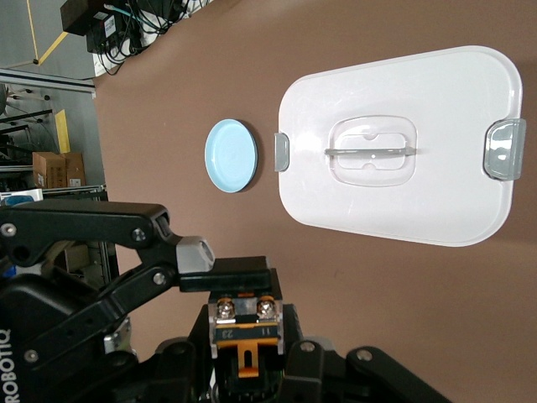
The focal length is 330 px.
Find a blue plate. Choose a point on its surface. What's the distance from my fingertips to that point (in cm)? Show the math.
Where the fingertips would meet: pixel (249, 321), depth ≈ 16.4 cm
Blue plate: pixel (230, 146), depth ≈ 81.0 cm
Forward = object depth - fingertip depth = 81.0 - 16.4 = 64.6 cm
Right of the fingertips ≈ -8.9 cm
Down from the fingertips ≈ -20.0 cm
Distance = √(forward² + right² + down²) = √(64.6² + (-8.9)² + (-20.0)²) = 68.2 cm
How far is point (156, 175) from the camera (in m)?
1.07
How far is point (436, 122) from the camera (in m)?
0.39
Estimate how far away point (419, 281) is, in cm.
57.2
